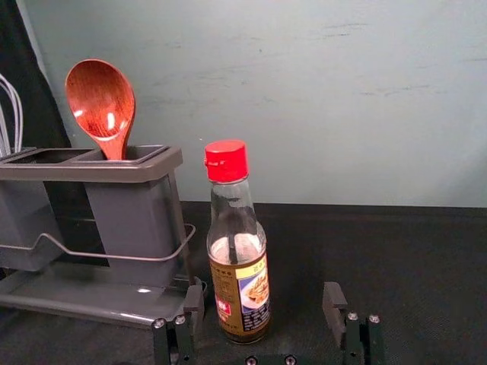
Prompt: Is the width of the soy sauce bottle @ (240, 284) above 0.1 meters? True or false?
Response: False.

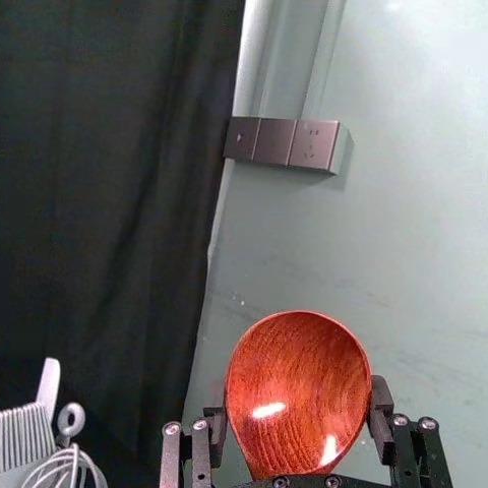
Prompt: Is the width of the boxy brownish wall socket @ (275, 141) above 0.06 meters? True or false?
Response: True.

